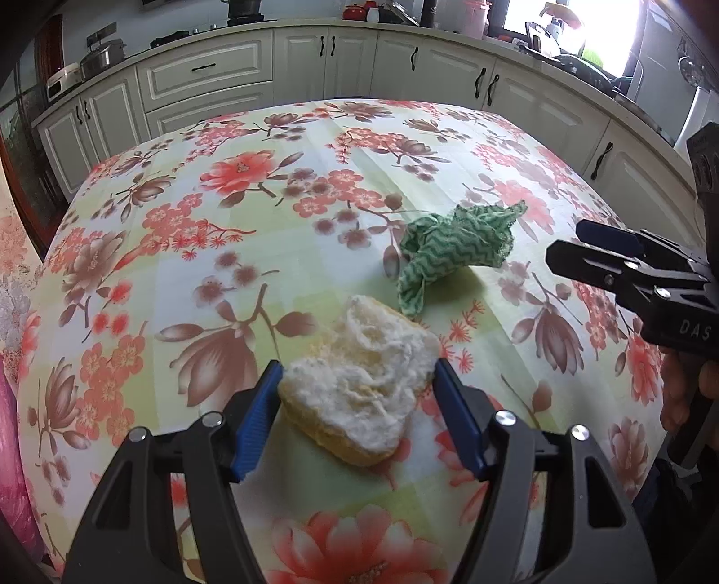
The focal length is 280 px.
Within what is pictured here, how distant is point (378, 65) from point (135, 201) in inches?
63.30

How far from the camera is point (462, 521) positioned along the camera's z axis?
0.095m

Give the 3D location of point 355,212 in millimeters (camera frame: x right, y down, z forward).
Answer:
(-2, -62, 200)

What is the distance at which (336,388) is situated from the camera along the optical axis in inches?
3.81

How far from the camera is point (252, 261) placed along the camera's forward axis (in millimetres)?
166

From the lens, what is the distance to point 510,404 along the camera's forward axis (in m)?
0.130

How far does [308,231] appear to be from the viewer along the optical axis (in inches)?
7.29

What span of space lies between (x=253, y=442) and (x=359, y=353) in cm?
5.3

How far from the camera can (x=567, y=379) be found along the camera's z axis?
0.461 feet

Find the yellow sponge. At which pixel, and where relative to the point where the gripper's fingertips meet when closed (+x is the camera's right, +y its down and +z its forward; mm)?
(359,395), offset (1, 1, -35)

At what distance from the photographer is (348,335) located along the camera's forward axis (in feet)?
0.365

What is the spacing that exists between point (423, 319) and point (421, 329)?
0.127 ft

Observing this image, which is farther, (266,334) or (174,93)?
(174,93)

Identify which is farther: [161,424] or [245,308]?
[245,308]

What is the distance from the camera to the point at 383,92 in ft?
4.150

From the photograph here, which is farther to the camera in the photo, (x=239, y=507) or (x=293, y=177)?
(x=293, y=177)

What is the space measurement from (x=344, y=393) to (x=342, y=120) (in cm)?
34.0

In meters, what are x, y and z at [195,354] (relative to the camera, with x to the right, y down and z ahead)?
(-0.088, 0.031, 0.129)

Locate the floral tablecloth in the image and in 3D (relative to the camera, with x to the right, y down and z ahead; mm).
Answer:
(252, 234), at (-73, -43, 180)
